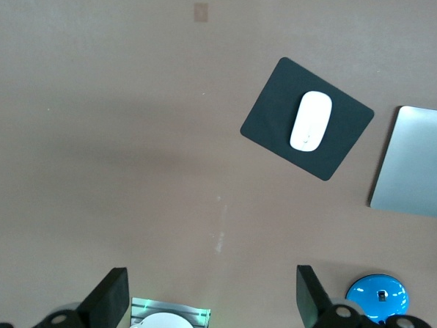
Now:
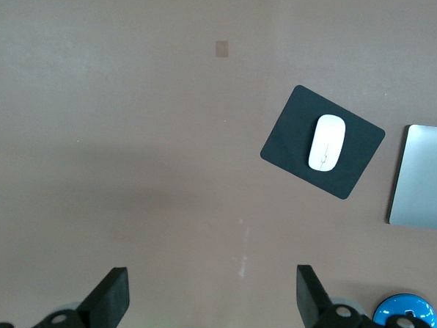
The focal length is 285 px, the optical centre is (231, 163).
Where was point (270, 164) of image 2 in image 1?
[250, 141]
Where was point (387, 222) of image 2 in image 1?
[368, 206]
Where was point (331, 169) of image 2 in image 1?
[313, 149]
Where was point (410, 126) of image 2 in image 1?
[402, 107]
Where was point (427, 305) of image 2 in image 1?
[400, 285]
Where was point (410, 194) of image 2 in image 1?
[394, 179]
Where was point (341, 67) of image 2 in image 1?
[332, 39]
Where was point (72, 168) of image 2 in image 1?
[44, 138]
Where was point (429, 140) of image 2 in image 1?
[420, 123]
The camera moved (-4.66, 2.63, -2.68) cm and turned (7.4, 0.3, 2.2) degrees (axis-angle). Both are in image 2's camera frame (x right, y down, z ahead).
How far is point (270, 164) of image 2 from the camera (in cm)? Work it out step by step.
In image 1: (250, 141)
Lens distortion: small
Without the rotation = (250, 141) rotated by (-7.4, -0.3, -2.2) degrees = (248, 177)
Shift in x = 248 − 270 = -22 px
Pixels from centre = 248 − 231 = 17 px
Depth = (focal length × move right − pixels from centre × move ahead) / shift = (285 × (-4.66) − 17 × (-2.68)) / (-22) = (-1328.1 − (-45.56)) / (-22) = -1282.54 / (-22) = 58.3 cm
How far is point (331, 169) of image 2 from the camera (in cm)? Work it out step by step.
In image 1: (313, 149)
Lens distortion: small
Without the rotation = (313, 149) rotated by (-7.4, -0.3, -2.2) degrees = (312, 183)
Shift in x = 312 − 331 = -19 px
Pixels from centre = 312 − 231 = 81 px
Depth = (focal length × move right − pixels from centre × move ahead) / shift = (285 × (-4.66) − 81 × (-2.68)) / (-19) = (-1328.1 − (-217.08)) / (-19) = -1111.02 / (-19) = 58.5 cm
